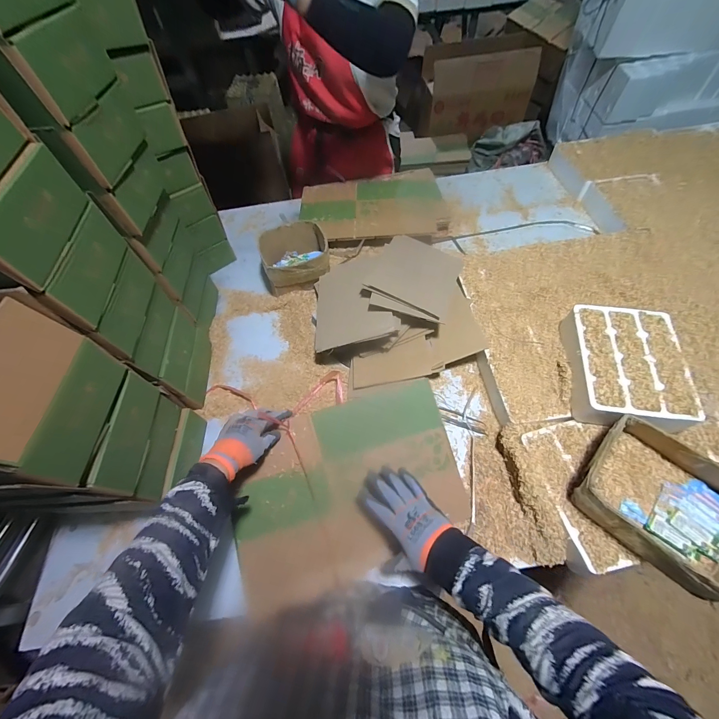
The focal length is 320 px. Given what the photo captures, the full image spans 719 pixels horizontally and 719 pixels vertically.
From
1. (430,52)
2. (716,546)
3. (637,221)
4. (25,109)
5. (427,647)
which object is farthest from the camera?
(430,52)

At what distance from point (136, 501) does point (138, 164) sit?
608 mm

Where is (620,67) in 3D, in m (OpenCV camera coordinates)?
(1.184, -1.325, 1.466)

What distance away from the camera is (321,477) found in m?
0.635

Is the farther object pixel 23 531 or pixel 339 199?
pixel 339 199

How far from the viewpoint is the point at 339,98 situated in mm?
956

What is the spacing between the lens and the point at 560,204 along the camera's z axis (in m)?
1.093

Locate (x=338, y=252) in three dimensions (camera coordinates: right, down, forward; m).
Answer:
(-0.066, -0.336, 1.011)

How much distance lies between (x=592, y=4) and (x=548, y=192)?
3.664 feet

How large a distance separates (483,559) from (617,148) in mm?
1368

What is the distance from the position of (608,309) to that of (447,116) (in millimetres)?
1957

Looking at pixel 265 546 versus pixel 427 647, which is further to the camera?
pixel 265 546

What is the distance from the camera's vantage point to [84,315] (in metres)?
0.482

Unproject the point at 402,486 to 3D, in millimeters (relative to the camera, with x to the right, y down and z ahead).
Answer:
(72, 213, 543)

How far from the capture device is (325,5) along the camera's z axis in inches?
25.64

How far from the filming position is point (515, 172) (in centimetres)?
123.5

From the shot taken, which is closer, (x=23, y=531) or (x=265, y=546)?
(x=265, y=546)

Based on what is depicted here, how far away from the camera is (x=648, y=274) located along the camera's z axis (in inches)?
32.09

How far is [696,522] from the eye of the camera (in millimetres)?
521

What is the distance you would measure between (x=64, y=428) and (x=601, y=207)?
140.5 cm

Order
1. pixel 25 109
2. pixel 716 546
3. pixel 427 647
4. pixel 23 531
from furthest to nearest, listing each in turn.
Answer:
1. pixel 23 531
2. pixel 716 546
3. pixel 25 109
4. pixel 427 647

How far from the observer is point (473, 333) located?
770 millimetres

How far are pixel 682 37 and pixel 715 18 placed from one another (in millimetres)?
112
